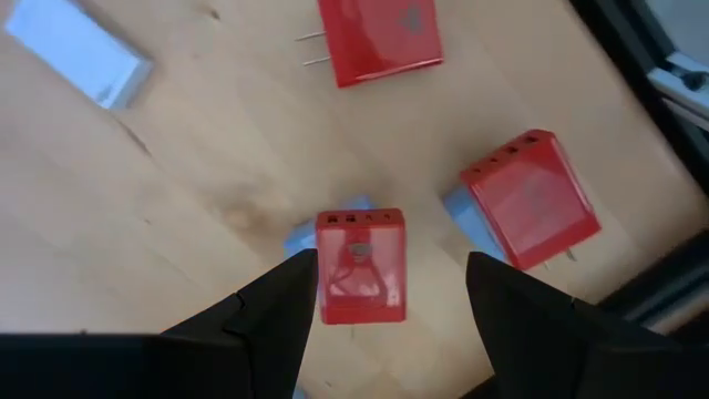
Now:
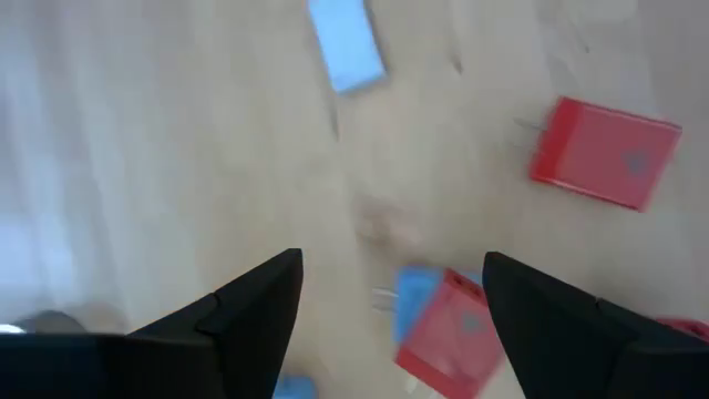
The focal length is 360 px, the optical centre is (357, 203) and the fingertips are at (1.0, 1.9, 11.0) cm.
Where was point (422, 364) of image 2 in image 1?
[349, 310]
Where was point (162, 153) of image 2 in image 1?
out of view
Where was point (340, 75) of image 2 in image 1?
[103, 89]
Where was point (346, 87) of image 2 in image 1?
[114, 98]
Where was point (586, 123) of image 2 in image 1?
[358, 2]
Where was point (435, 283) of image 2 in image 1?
[315, 233]
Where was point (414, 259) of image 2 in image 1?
[296, 219]
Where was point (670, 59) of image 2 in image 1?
out of view
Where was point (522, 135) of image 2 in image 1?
[312, 50]
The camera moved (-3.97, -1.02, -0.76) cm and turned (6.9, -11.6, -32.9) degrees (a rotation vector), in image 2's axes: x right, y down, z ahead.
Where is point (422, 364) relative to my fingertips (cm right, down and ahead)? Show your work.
Match in image 1: (349, 310)
Lens distortion: small
With the camera's turn undone = (349, 310) rotated by (-6.9, 11.6, 32.9) degrees = (347, 355)
Disparity in x = 347 - 422 = -75 px
Pixels from centre = 347 - 357 = -10 px
Depth = (focal length × move right - pixels from centre × move ahead) / disparity = (360 × (-3.97) - (-10) × (-0.76)) / (-75) = (-1429.2 - 7.6) / (-75) = -1436.8 / (-75) = 19.2 cm
Right of the camera = (x - centre x) × depth / focal length = (422 - 357) × 19.2 / 360 = 3.5 cm
Down from the camera = (y - centre y) × depth / focal length = (364 - 203) × 19.2 / 360 = 8.6 cm
Offset = (right, down, depth) - fingertips = (3.5, 8.6, 19.2) - (1.0, 1.9, 11.0) = (2.5, 6.7, 8.2) cm
Would the fingertips close on that exact spot? no
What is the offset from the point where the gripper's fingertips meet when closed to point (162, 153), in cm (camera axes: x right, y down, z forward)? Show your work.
Match in image 1: out of view, so can't triangulate
Depth by eye ≈ 29.8 cm
Right of the camera ≈ -16.4 cm
Down from the camera ≈ -4.1 cm
Offset = (right, down, depth) - fingertips = (-16.4, -4.1, 29.8) - (1.0, 1.9, 11.0) = (-17.4, -6.0, 18.8) cm
Would the fingertips close on that exact spot? no
